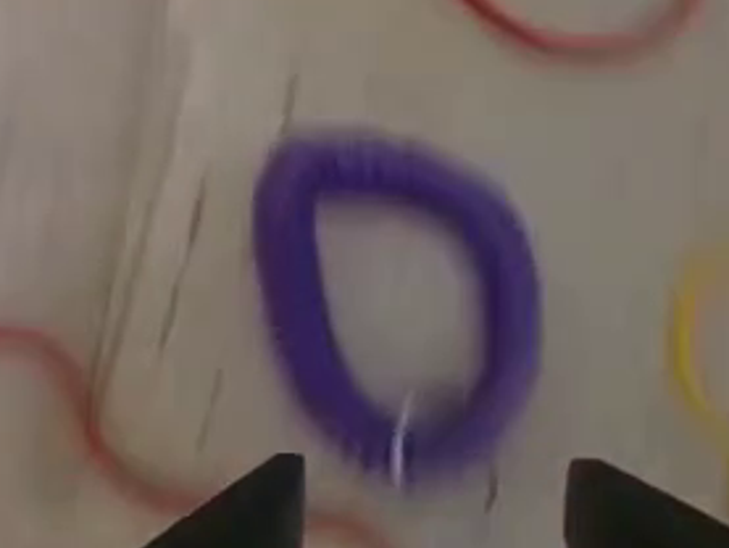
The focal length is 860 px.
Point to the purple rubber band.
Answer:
(401,304)

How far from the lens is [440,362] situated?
0.138 metres

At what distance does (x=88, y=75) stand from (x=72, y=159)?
0.013 metres

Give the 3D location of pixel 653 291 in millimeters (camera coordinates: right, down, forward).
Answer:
(51, 3, 150)

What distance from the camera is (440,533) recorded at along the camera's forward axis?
0.136 meters

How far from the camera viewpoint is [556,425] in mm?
143

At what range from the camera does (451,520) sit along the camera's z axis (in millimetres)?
136

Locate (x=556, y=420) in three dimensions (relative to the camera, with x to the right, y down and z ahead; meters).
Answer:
(0.033, 0.025, 0.143)

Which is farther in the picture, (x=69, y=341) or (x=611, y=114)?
(x=611, y=114)

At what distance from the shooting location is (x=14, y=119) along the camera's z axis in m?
0.124

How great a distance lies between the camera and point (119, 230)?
126mm

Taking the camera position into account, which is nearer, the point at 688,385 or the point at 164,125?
the point at 164,125

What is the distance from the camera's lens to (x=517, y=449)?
0.140 m

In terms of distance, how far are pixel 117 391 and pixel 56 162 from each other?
1.34 inches

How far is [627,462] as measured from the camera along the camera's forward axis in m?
0.146

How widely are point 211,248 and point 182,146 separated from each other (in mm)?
16

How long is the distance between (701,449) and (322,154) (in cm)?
8.5
